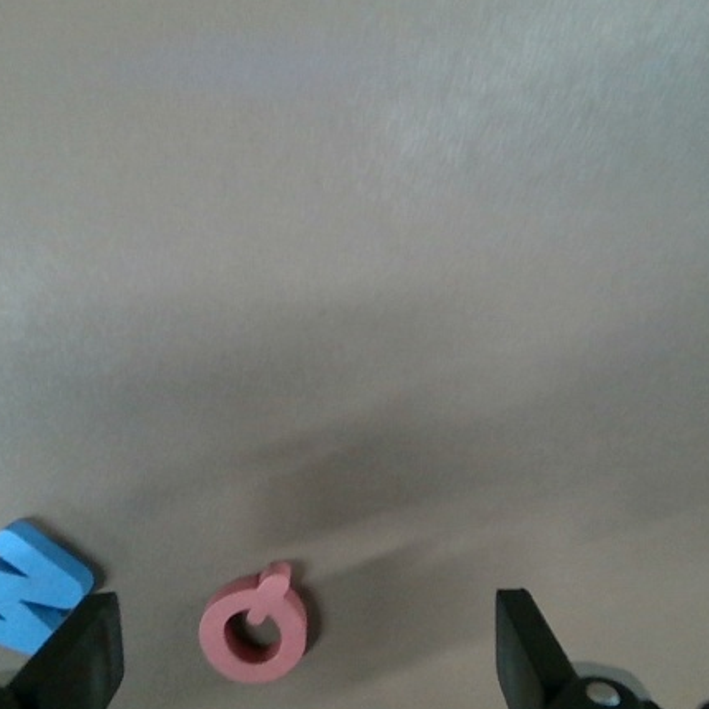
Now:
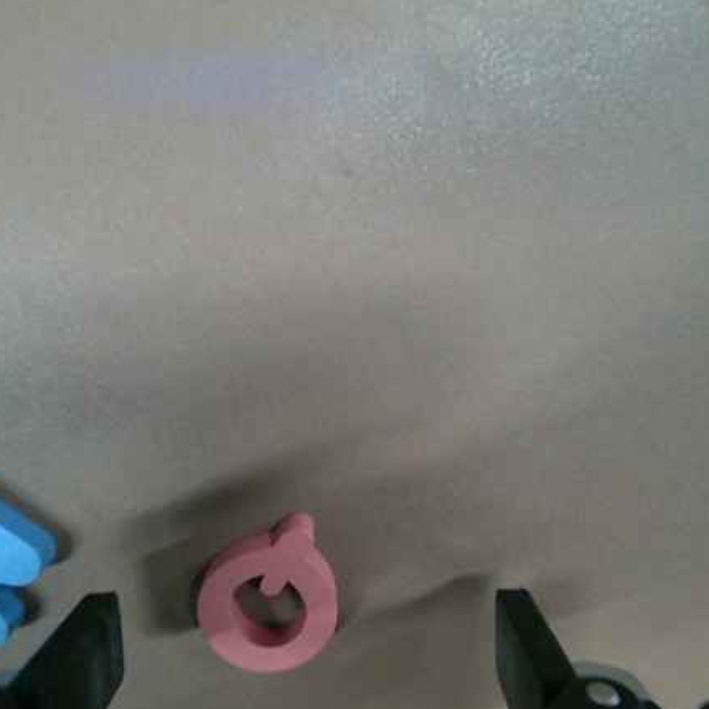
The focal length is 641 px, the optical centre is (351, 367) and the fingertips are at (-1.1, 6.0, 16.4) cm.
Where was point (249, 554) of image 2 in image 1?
[239, 593]
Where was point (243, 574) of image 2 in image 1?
[233, 608]
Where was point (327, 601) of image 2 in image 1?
[298, 632]
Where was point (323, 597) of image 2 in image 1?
[295, 629]
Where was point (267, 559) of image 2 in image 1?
[252, 597]
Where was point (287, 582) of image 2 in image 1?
[267, 615]
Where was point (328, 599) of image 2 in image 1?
[299, 631]
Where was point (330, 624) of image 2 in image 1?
[300, 647]
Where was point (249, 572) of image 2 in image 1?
[238, 607]
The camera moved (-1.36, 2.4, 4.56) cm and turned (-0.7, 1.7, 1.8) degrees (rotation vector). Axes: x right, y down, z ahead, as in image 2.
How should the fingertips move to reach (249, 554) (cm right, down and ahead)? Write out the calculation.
Same point in image 1: (239, 593)
Lens distortion: small
Corrected for the turn = (239, 593) rotated by (0.7, -1.7, -1.8) degrees = (227, 589)
Shift in y = 589 − 554 = 35 px
Pixels from centre = 589 − 367 = 222 px
Depth = (focal length × move down − pixels from centre × move ahead) ÷ shift = (641 × 2.4 − 222 × 4.56) ÷ 35 = (1538.4 − 1012.32) ÷ 35 = 526.08 ÷ 35 = 15.0 cm
Right of the camera = (x − centre x) × depth ÷ focal length = (249 − 351) × 15.0 ÷ 641 = -2.4 cm
Down from the camera = (y − centre y) × depth ÷ focal length = (554 − 367) × 15.0 ÷ 641 = 4.4 cm
From the fingertips = (right, down, depth) − fingertips = (-2.4, 4.4, 15.0) − (-1.1, 6.0, 16.4) = (-1.3, -1.6, -1.4) cm
Is that point where the fingertips would close? maybe
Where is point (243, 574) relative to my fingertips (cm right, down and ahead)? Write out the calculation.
Same point in image 1: (233, 608)
Lens distortion: small, but there's too little parallax to triangulate reliably
Depth ≈ 14.7 cm
Right of the camera = (x − centre x) × depth ÷ focal length = (243 − 351) × 14.7 ÷ 641 = -2.5 cm
Down from the camera = (y − centre y) × depth ÷ focal length = (574 − 367) × 14.7 ÷ 641 = 4.7 cm
From the fingertips = (right, down, depth) − fingertips = (-2.5, 4.7, 14.7) − (-1.1, 6.0, 16.4) = (-1.4, -1.3, -1.7) cm
Is that point where the fingertips would close? maybe
